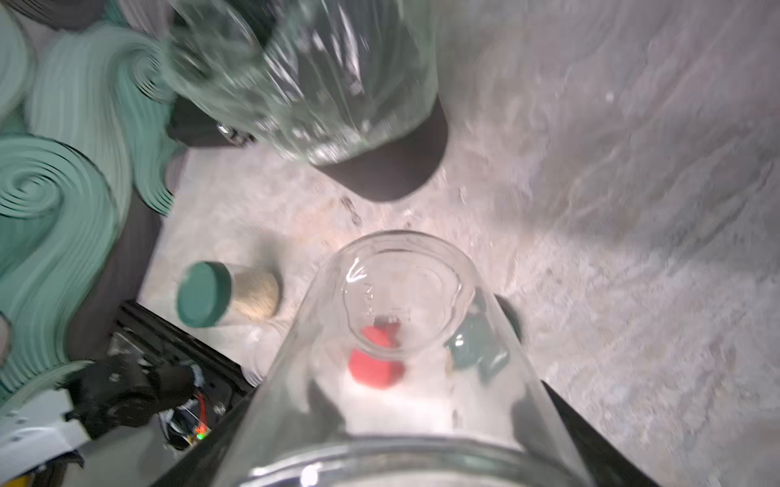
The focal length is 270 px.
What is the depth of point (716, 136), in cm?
27.6
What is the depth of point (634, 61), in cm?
31.7
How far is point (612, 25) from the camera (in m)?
0.33
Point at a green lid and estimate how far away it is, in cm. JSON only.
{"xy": [204, 289], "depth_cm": 35.4}
